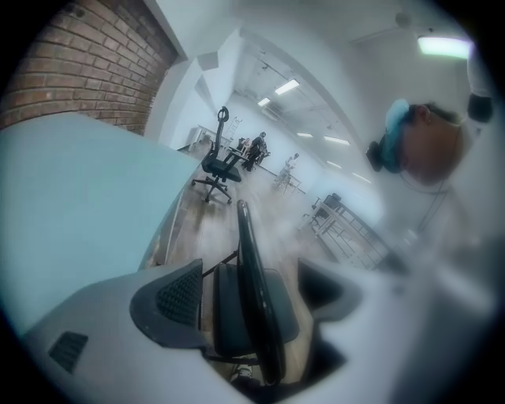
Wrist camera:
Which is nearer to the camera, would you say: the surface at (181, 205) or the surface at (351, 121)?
The surface at (181, 205) is closer.
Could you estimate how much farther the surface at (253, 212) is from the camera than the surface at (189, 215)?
I'd say 94 centimetres.
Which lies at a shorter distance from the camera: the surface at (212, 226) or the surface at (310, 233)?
I'd say the surface at (212, 226).
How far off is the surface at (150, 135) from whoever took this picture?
That's 103 centimetres.
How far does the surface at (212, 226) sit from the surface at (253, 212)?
I'd say 99 centimetres.
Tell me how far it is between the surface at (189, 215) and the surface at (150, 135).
Somewhere around 108 centimetres.
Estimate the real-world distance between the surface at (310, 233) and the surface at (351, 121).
~264 centimetres
